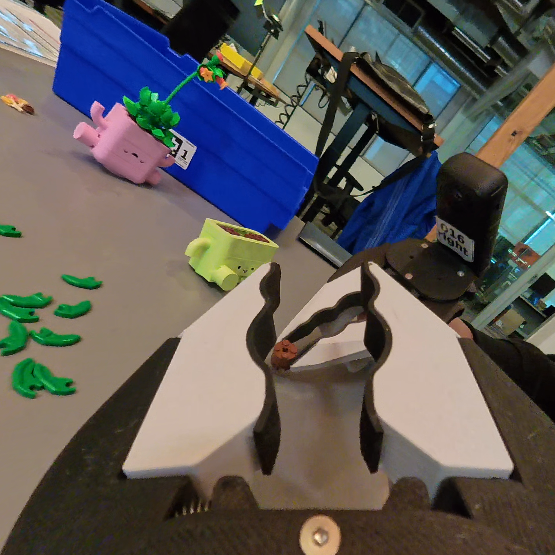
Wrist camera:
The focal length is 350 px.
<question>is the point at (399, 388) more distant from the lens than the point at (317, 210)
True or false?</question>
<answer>false</answer>
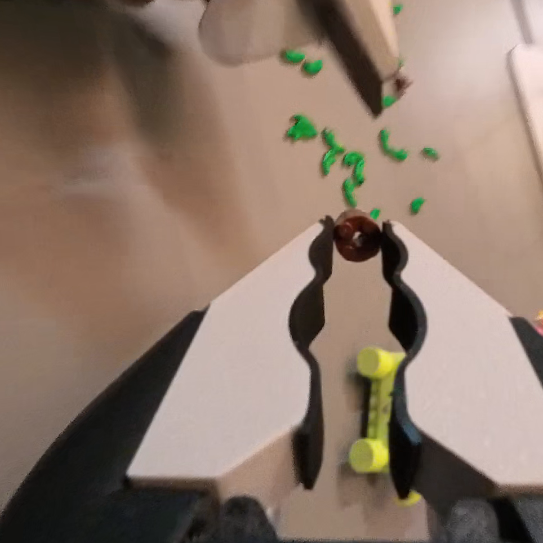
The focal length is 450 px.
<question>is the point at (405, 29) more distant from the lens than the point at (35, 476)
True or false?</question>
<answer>true</answer>
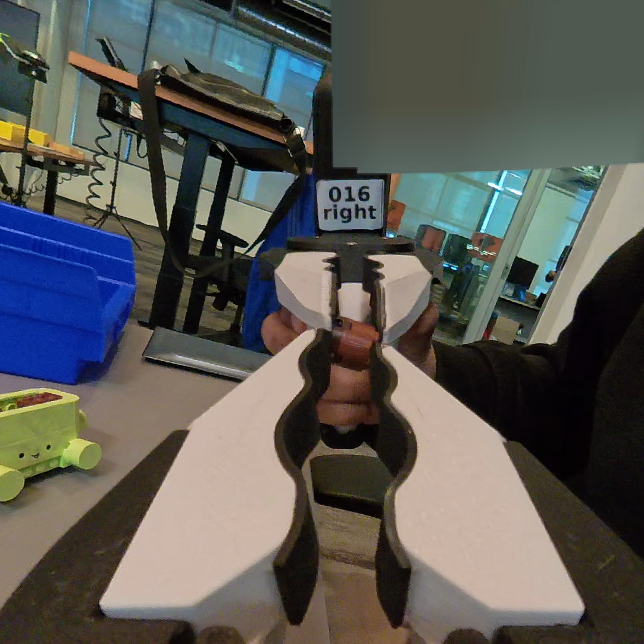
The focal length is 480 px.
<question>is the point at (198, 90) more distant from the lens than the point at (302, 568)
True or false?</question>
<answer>true</answer>
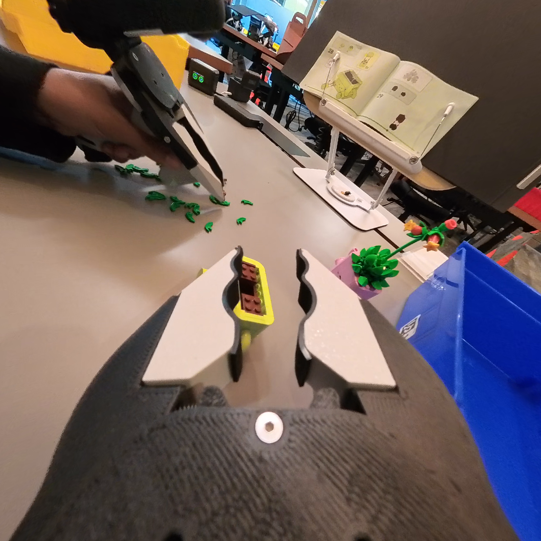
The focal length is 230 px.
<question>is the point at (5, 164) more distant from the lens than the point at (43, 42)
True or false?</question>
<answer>false</answer>
